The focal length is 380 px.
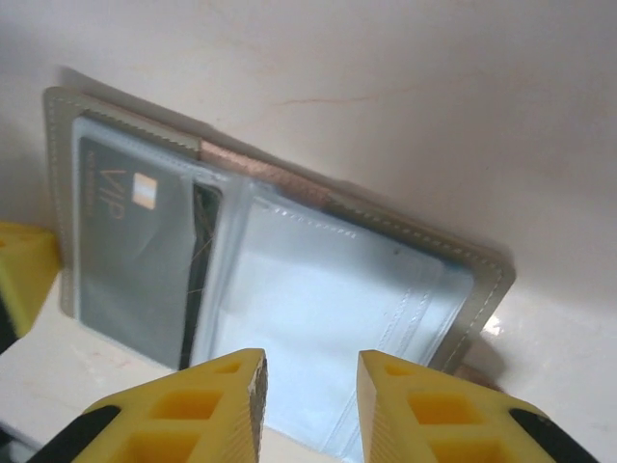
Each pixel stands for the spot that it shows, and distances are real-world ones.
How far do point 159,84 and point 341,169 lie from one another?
6.5 centimetres

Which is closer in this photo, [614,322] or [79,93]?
[614,322]

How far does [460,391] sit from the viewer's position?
70 millimetres

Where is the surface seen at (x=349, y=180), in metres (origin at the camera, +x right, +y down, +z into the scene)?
(0.013, -0.015, 0.115)

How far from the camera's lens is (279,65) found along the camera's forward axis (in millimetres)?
108

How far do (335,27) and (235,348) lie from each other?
11.4 cm

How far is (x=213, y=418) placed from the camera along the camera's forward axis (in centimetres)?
6.1

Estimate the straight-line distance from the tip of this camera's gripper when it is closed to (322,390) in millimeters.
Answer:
60

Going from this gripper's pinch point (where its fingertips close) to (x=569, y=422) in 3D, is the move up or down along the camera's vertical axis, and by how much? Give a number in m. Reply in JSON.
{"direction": "down", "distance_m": 0.027}

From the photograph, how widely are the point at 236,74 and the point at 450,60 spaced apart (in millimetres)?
60

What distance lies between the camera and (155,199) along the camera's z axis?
12.6cm

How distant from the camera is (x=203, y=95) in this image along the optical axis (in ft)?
0.390

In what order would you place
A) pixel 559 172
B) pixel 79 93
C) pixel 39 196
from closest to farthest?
pixel 559 172 < pixel 79 93 < pixel 39 196

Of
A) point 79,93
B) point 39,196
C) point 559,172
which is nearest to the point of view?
point 559,172

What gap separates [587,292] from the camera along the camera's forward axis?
4.16 inches

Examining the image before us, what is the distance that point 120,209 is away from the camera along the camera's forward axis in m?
0.134

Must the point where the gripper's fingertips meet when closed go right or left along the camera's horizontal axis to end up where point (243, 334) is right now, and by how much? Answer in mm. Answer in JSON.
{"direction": "left", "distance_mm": 25}

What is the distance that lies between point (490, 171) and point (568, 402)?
7.9 cm

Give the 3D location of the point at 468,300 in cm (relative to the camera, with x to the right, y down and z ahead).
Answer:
(4.8, 2.0, 11.2)

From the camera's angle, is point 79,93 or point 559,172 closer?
point 559,172

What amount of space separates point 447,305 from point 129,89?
4.85 inches

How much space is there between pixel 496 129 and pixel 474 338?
6.4cm

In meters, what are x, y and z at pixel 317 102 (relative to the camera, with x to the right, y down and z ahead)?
(0.003, -0.037, 0.109)

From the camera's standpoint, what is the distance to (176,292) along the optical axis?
141 mm

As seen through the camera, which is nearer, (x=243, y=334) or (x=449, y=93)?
(x=449, y=93)

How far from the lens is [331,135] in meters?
0.111

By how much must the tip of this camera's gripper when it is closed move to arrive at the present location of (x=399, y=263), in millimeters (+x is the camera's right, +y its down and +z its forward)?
(25, -24, 15)
